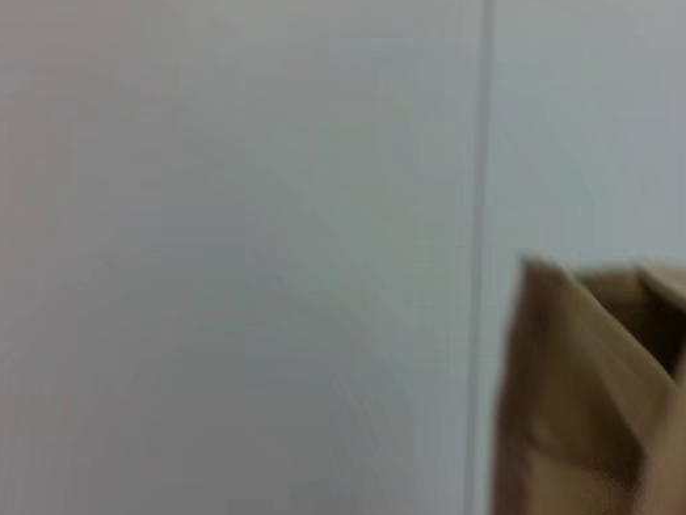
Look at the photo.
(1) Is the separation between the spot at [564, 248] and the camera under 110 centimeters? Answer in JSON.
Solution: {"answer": true}
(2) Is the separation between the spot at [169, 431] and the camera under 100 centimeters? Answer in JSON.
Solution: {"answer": true}
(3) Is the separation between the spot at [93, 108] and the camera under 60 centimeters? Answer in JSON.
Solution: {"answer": true}
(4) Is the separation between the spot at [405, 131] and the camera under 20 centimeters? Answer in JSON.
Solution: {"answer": false}
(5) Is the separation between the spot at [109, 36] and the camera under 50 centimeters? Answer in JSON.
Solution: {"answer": true}
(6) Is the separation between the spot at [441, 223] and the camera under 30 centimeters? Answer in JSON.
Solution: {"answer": false}
